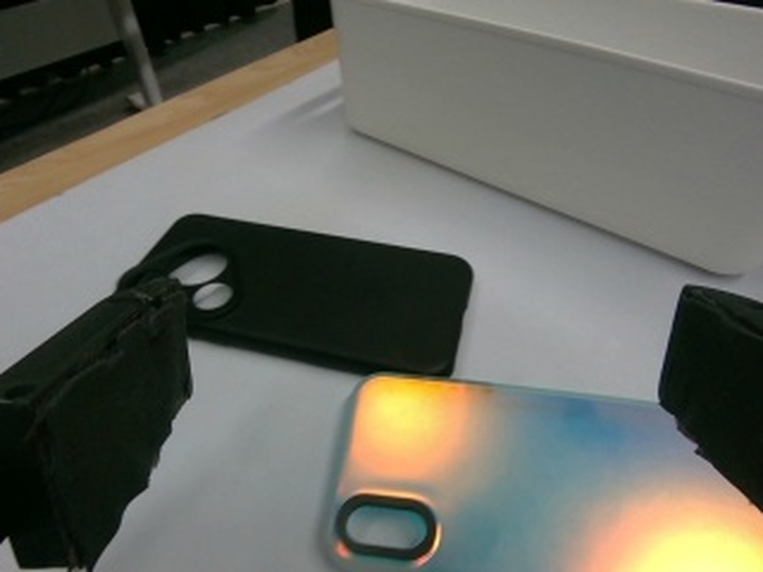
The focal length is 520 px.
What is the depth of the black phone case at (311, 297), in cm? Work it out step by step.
Actual size: about 16.1 cm
Edges: (131, 269), (461, 322)
Apparent size = sqrt((461 - 131)^2 + (322 - 269)^2) = 334 px
Distance from the camera = focal length * actual size / apparent size = 520 * 16.1 / 334 = 25.1 cm
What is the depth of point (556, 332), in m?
0.237
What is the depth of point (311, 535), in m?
0.176
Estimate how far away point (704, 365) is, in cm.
8.2
